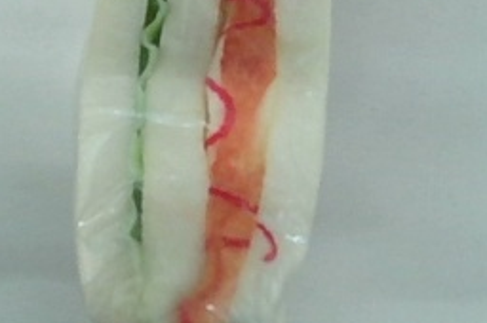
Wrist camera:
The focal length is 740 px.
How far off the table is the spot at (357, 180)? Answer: 0.0cm
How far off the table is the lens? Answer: 26.4cm
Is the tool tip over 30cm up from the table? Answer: No
